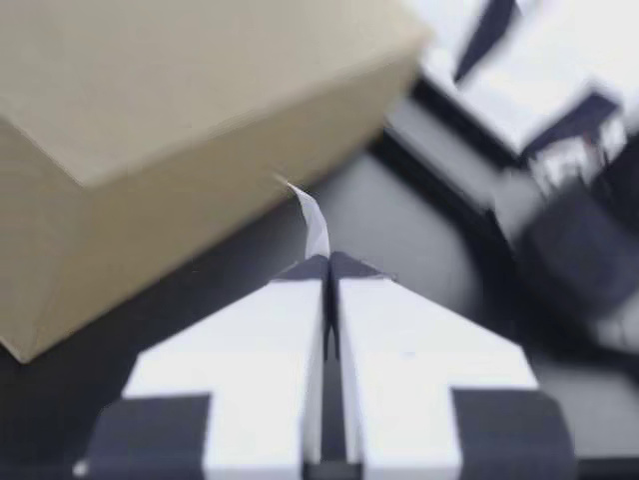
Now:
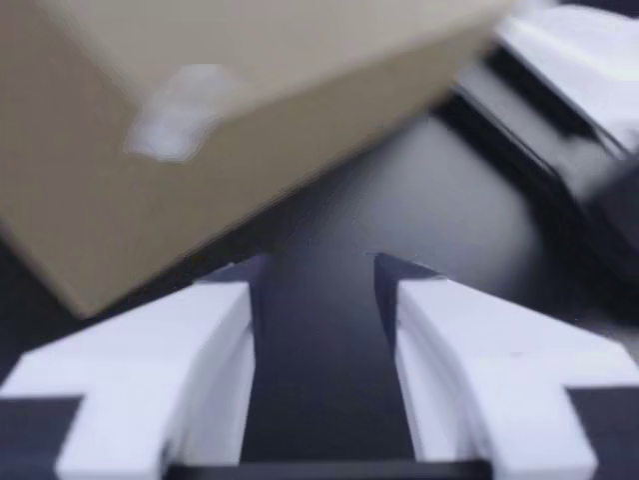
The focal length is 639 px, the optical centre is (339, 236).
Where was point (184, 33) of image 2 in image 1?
[92, 100]
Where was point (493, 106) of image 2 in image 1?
[424, 143]
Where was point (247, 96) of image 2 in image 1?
[151, 154]
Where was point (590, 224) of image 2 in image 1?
[517, 250]
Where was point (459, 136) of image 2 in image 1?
[390, 174]
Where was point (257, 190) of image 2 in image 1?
[182, 236]
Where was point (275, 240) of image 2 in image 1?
[206, 282]
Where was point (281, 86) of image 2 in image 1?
[185, 142]
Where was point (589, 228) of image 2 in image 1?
[516, 254]
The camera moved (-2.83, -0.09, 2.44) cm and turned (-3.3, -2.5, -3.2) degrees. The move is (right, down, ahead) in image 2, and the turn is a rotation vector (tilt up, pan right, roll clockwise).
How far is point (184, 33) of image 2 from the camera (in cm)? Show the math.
Same point in image 1: (92, 100)
Lens distortion: small
Without the rotation = (92, 100) rotated by (3.3, 2.5, 3.2) degrees = (129, 51)
Shift in x = 129 - 184 = -55 px
Pixels from centre = 129 - 339 = -210 px
Depth = (focal length * move right - pixels from centre * move ahead) / shift = (639 * (-2.83) - (-210) * 2.44) / (-55) = (-1808.37 - (-512.4)) / (-55) = -1295.97 / (-55) = 23.6 cm
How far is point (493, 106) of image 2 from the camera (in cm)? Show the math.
Same point in image 1: (424, 143)
Lens distortion: small
Without the rotation = (424, 143) rotated by (3.3, 2.5, 3.2) degrees = (460, 110)
Shift in x = 460 - 493 = -33 px
Pixels from centre = 460 - 339 = 121 px
Depth = (focal length * move right - pixels from centre * move ahead) / shift = (639 * (-2.83) - 121 * 2.44) / (-33) = (-1808.37 - 295.24) / (-33) = -2103.61 / (-33) = 63.7 cm
